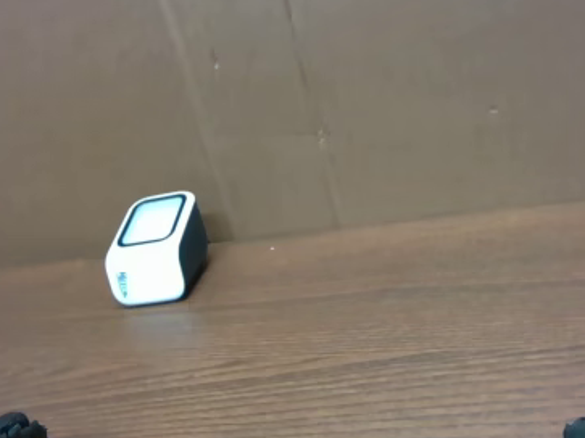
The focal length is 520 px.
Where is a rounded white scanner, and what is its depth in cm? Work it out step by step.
Pixel: (158, 250)
Endpoints: (106, 257), (206, 241)
Apparent span = √((206 - 106)² + (257 - 241)²) = 101 px
True span ≈ 11.6 cm
Distance from the camera = focal length · true span / apparent span = 520 · 11.6 / 101 = 59.7 cm
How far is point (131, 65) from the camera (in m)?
0.63
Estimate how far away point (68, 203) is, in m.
0.76
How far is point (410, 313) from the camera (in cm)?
45.7
